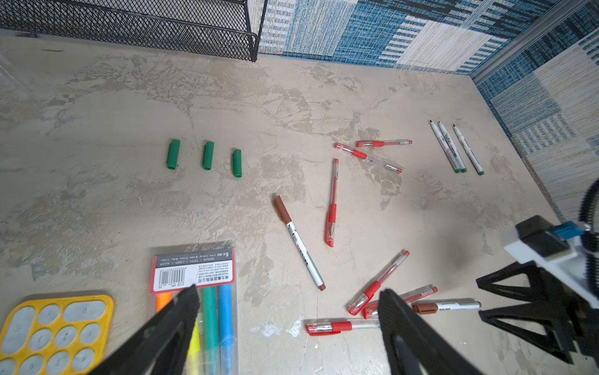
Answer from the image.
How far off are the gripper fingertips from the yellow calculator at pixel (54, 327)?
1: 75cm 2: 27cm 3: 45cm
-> 2
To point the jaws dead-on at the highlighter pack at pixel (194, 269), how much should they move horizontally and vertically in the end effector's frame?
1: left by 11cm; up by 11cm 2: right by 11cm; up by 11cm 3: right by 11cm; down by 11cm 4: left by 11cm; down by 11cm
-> 4
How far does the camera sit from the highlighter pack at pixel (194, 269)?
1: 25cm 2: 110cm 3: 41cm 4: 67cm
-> 1
